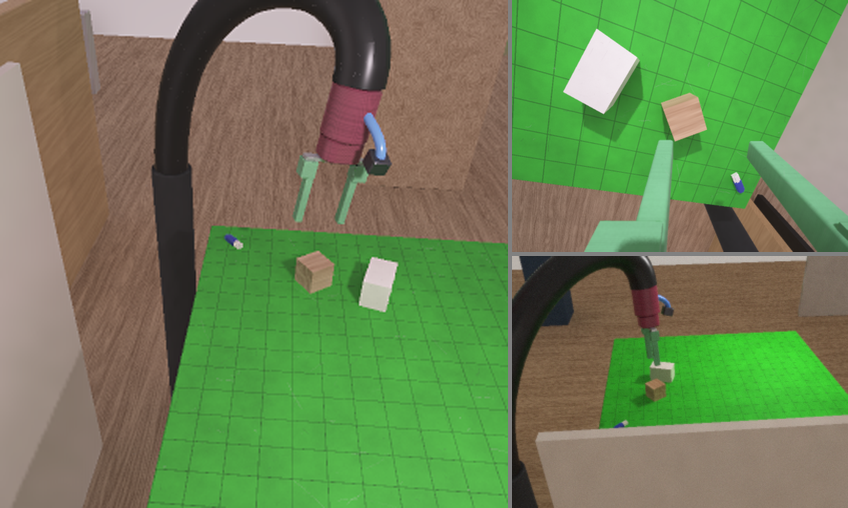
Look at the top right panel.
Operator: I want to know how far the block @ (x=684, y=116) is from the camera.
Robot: 7.9 inches
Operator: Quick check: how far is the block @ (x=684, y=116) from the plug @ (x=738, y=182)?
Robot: 6.9 inches
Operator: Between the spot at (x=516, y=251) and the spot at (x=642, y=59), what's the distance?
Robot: 68.8 inches
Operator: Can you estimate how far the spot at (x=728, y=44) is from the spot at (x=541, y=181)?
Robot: 13.2 inches
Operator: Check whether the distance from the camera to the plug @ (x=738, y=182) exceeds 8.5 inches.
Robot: yes
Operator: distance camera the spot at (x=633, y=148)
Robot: 9.9 inches
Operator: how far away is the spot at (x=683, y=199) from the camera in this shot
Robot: 11.7 inches
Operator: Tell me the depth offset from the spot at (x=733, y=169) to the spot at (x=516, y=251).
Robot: 33.8 inches
